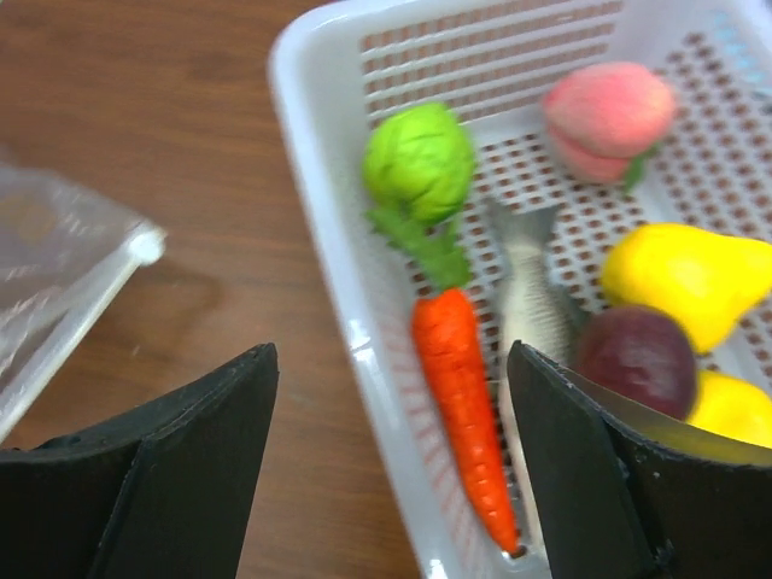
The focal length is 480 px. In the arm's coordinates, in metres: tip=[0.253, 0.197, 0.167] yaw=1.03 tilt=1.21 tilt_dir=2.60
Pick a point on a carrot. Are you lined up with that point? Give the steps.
Carrot: at (443, 325)
Spot straight below the gripper: (390, 377)
Error right in the image ≈ 0.028 m
Error up in the image ≈ 0.038 m
Image right, in the arm's axes = (cos(yaw), sin(yaw)) = (cos(1.03), sin(1.03)) = (0.515, 0.857)
Image up, in the arm's axes = (-sin(yaw), cos(yaw)) = (-0.857, 0.515)
Move = error right × image right + error up × image up = 0.028 × (0.515, 0.857) + 0.038 × (-0.857, 0.515) = (-0.018, 0.044) m
New position = tip + move = (0.253, 0.197) + (-0.018, 0.044) = (0.235, 0.241) m
Length of the move = √((-0.018)² + 0.044²) = 0.048 m
Lined up (within 0.02 m)? 0.048 ≥ 0.02, so no
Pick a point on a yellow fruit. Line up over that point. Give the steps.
Yellow fruit: at (695, 274)
Spot straight below the gripper: (390, 377)
Error right in the image ≈ 0.158 m
Error up in the image ≈ 0.060 m
Image right, in the arm's axes = (cos(yaw), sin(yaw)) = (cos(1.03), sin(1.03)) = (0.515, 0.857)
Image up, in the arm's axes = (-sin(yaw), cos(yaw)) = (-0.857, 0.515)
Move = error right × image right + error up × image up = 0.158 × (0.515, 0.857) + 0.060 × (-0.857, 0.515) = (0.030, 0.166) m
New position = tip + move = (0.253, 0.197) + (0.030, 0.166) = (0.283, 0.363) m
Length of the move = √(0.030² + 0.166²) = 0.169 m
Lined up before moving (within 0.02 m)? 0.169 ≥ 0.02, so no
